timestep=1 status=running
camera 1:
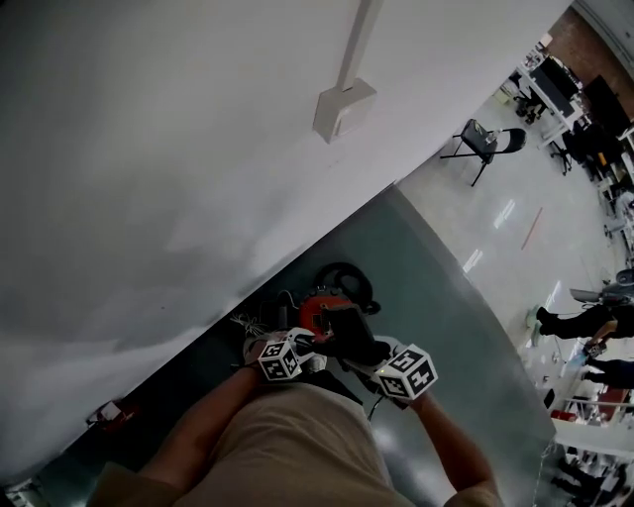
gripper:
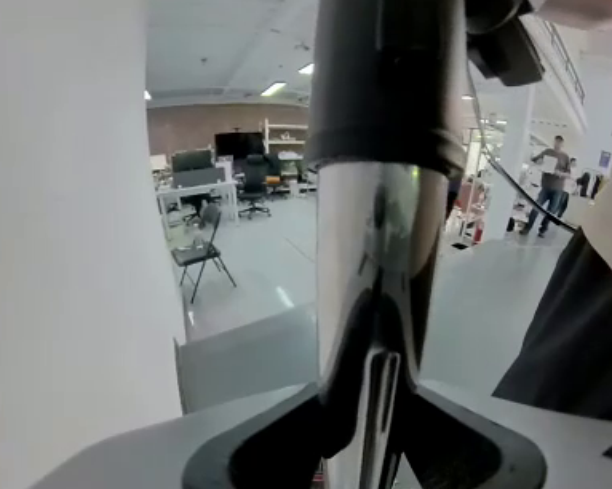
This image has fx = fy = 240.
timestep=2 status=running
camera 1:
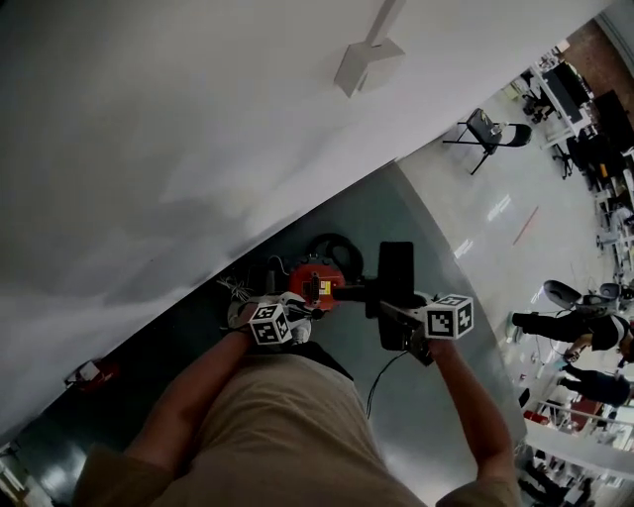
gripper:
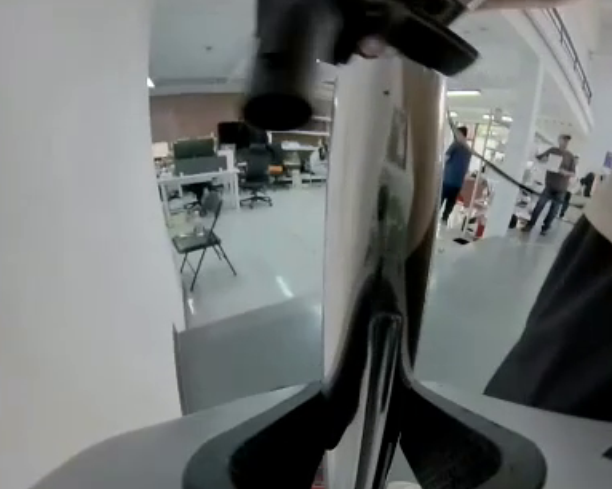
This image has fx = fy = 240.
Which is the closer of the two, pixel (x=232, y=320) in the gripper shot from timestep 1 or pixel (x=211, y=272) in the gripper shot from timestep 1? Pixel (x=232, y=320) in the gripper shot from timestep 1
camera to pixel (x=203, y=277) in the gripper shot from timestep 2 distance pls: 227 centimeters
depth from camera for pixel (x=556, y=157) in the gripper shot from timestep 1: 265 centimeters
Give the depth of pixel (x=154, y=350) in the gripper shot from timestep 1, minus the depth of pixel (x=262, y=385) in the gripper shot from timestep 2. -22 centimeters
